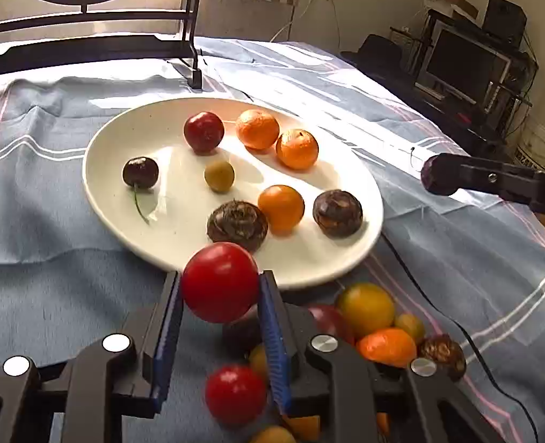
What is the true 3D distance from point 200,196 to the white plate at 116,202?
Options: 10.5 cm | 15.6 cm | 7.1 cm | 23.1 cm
7.1 cm

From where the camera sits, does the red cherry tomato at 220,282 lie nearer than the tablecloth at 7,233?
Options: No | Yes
Yes

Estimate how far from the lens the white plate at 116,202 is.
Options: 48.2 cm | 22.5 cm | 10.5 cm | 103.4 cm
22.5 cm

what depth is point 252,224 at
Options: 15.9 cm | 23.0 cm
23.0 cm

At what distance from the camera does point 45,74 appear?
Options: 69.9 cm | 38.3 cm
38.3 cm

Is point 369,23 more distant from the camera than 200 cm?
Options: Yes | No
No

